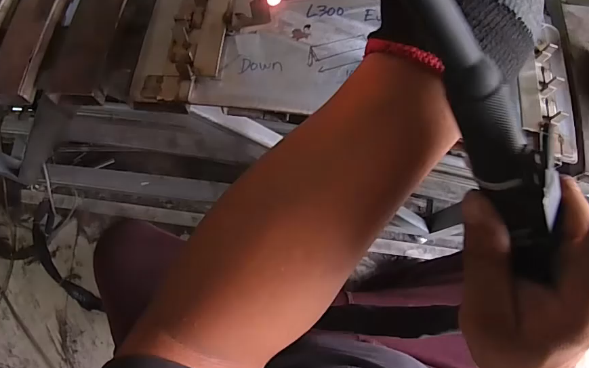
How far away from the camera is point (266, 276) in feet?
0.723

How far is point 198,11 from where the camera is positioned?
30.3 cm

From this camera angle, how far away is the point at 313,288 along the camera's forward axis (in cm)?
23.0

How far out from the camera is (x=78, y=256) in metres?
1.106

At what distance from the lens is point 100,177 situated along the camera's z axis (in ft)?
3.679

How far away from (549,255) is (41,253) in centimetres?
110.0

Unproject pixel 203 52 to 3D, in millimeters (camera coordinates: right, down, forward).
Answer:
(-65, -97, 289)

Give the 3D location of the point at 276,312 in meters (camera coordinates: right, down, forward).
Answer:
(-0.010, 0.074, 0.235)

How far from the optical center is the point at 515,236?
0.185 metres

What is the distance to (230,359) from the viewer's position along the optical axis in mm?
246

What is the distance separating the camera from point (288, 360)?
1.328ft

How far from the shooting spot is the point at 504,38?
0.182 metres

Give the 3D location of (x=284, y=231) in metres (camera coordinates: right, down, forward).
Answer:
(-0.005, 0.024, 0.213)
